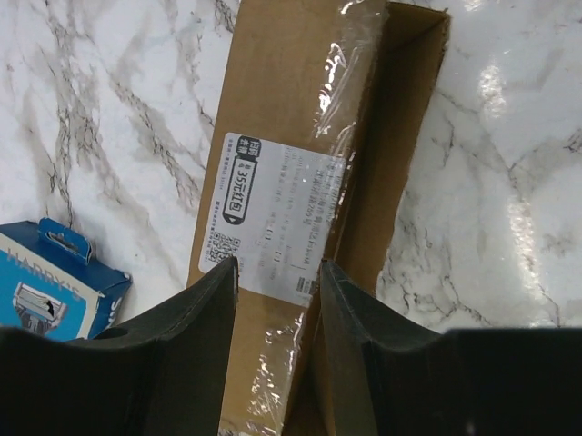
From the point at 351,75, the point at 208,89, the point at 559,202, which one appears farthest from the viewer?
the point at 208,89

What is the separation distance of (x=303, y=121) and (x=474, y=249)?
0.461 ft

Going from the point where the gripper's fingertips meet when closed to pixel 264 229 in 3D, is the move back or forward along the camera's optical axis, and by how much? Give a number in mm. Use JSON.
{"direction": "forward", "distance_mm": 30}

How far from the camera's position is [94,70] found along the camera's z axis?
28.2cm

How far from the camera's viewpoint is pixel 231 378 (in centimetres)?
19.2

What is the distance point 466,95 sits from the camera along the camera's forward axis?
0.718 feet

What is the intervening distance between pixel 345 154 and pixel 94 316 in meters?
0.229

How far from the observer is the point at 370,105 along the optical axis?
0.174 metres

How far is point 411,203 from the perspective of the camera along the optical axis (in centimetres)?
23.3

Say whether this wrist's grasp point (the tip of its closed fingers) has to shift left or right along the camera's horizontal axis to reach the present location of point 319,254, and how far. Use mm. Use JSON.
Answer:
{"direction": "right", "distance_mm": 19}

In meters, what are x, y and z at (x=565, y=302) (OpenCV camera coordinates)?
(0.167, 0.050, 0.216)

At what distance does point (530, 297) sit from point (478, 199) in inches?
2.73

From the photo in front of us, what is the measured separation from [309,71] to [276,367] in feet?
0.486

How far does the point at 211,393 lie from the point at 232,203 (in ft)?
0.344

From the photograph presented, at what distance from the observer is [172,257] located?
28.0 centimetres

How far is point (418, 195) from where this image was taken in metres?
0.231

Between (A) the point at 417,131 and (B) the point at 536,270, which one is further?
(B) the point at 536,270

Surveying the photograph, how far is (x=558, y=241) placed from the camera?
21.4 centimetres

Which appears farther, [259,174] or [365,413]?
[259,174]

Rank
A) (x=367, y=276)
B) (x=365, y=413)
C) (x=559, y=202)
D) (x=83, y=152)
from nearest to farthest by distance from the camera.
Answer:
(x=365, y=413) → (x=367, y=276) → (x=559, y=202) → (x=83, y=152)

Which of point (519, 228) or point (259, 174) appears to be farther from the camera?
point (519, 228)

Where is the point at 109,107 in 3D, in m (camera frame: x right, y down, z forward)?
(-0.147, -0.092, 0.282)

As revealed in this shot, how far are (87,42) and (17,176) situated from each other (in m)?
0.134

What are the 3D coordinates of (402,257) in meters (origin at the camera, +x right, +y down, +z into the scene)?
(0.073, 0.024, 0.238)

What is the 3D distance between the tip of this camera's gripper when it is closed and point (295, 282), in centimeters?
3.2

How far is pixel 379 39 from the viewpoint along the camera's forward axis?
0.158 meters

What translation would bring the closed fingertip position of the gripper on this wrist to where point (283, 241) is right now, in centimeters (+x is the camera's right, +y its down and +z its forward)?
(0.1, -0.9, 2.8)
